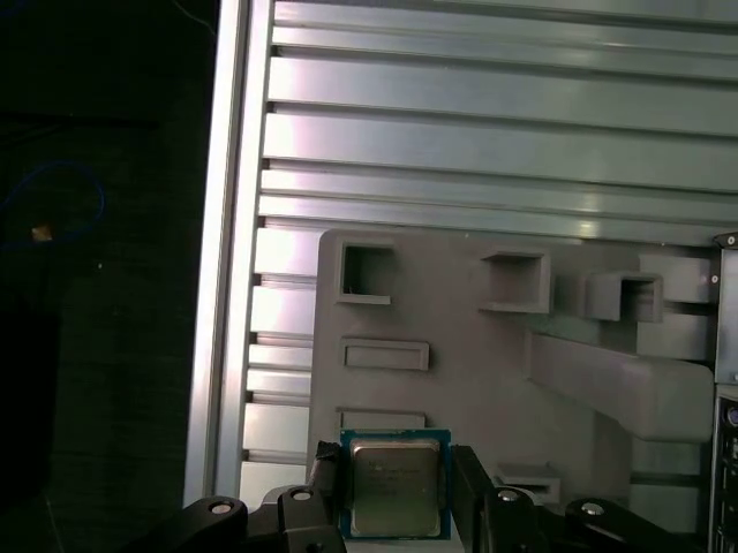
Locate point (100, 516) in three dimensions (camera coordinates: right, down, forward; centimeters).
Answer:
(-68.1, 59.6, 114.3)

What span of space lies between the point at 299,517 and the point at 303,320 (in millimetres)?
216

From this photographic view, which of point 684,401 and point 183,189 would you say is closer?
point 684,401

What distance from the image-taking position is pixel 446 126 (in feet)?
1.034

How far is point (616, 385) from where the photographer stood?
0.611 feet

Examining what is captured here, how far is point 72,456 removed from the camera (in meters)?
1.141

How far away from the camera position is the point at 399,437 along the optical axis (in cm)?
15.1

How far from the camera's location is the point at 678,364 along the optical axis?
170 mm

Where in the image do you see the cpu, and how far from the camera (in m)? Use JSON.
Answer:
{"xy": [394, 478], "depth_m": 0.149}

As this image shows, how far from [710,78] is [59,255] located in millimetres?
1333

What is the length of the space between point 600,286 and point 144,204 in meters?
1.153

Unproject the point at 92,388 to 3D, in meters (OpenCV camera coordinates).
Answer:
(-0.701, 0.271, 1.144)

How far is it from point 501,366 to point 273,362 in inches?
6.03

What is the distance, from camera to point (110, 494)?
3.744ft

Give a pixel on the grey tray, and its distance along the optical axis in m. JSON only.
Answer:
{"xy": [461, 345], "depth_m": 0.305}

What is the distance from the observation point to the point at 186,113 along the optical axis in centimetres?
116.4

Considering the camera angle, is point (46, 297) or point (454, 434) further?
point (46, 297)

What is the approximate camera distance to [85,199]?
1.160 meters

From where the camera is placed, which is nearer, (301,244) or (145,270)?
(301,244)
